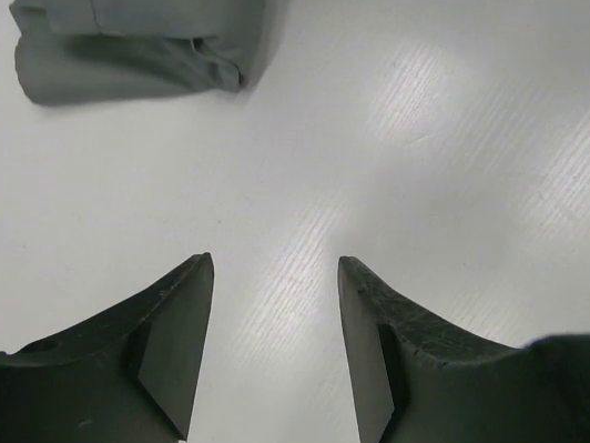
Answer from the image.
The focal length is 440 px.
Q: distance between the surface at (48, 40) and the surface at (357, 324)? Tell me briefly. Straight line: 35.4 cm.
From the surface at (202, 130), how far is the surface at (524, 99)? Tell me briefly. Estimated: 23.5 cm.
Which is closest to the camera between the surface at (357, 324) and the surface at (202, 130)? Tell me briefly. Closer: the surface at (357, 324)
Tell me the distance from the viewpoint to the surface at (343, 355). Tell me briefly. It's about 31.6 cm away.
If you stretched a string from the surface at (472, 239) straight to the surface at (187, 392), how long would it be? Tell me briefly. It comes to 24.1 cm.
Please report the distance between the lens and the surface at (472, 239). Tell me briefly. About 30.1 cm from the camera.
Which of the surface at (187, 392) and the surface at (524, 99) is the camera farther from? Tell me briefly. Probably the surface at (524, 99).
